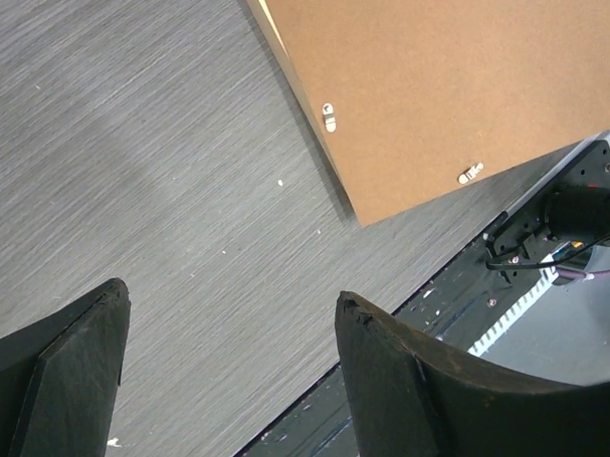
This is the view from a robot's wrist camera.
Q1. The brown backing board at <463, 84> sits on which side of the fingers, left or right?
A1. Right.

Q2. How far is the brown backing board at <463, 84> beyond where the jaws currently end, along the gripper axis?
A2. 25.1 centimeters.

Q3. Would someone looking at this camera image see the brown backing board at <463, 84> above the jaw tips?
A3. Yes.

